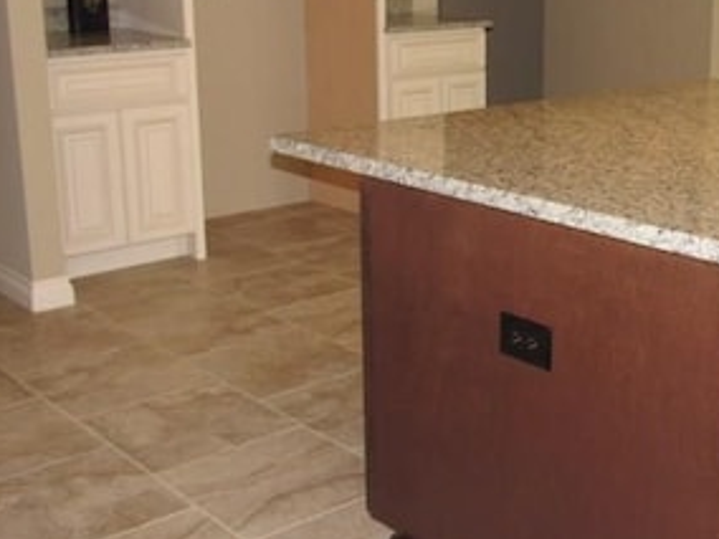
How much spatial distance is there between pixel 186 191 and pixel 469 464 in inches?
115

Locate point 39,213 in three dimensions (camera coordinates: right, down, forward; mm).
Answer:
(-1170, -212, 4465)

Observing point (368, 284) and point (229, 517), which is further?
point (229, 517)

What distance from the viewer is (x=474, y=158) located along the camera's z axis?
2.30 meters

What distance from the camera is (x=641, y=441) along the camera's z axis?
6.50 ft

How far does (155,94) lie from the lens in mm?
4822

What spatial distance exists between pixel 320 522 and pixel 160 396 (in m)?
0.99

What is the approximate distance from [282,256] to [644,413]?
336 centimetres

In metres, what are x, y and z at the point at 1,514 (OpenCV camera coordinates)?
(-0.88, 0.61, 3.06)

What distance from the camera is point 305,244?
5386 mm

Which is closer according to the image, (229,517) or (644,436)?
(644,436)

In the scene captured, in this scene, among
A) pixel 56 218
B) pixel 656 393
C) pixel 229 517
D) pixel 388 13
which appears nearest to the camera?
pixel 656 393

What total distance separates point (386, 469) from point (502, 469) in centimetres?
40

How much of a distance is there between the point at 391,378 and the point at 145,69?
2641 mm

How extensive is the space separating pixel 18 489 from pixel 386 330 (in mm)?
1246

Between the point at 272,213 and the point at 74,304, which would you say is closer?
the point at 74,304

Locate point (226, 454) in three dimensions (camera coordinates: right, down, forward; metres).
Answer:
(-0.36, 0.51, 3.33)

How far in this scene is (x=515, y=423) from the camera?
2.23m

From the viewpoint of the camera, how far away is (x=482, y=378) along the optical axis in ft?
7.48

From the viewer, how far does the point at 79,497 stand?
3.13 metres

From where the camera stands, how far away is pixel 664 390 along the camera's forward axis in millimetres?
1915

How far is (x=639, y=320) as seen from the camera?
1.92m

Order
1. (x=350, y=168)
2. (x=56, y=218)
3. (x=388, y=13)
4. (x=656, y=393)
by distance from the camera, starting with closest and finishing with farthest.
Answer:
(x=656, y=393)
(x=350, y=168)
(x=56, y=218)
(x=388, y=13)
